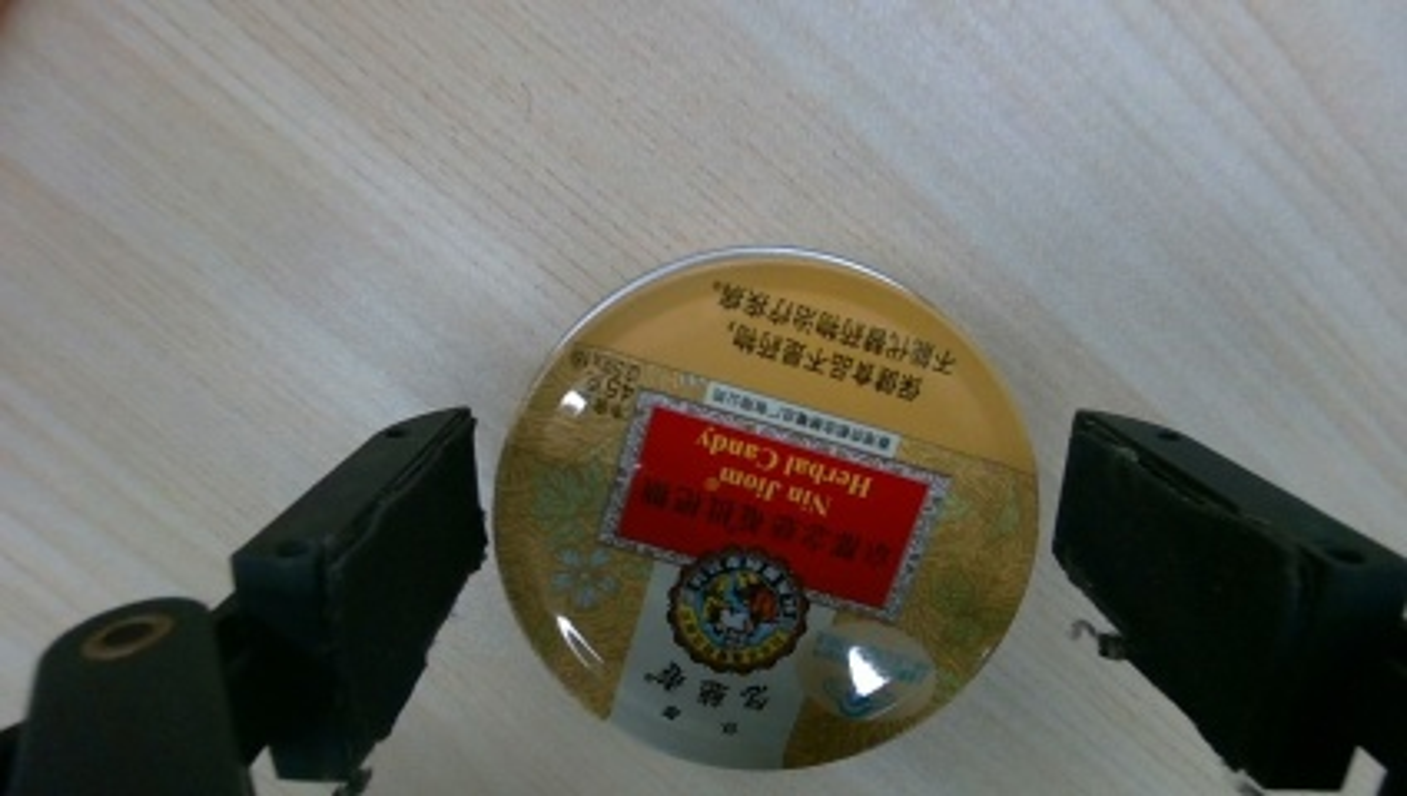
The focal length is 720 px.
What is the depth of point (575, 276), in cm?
11.0
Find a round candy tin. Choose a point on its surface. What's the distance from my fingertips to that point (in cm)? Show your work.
Where the fingertips would meet: at (759, 439), depth ≈ 11.2 cm
Round candy tin: at (764, 505), depth ≈ 9.1 cm
Ahead = object depth − fingertip depth = 9.1 − 11.2 = -2.1 cm
Right of the fingertips ≈ -0.1 cm
Down from the fingertips ≈ 0.7 cm
Distance = √(ahead² + right² + down²) = √((-2.1)² + (-0.1)² + 0.7²) = 2.2 cm
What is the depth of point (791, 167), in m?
0.11
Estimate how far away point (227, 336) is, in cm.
11.1
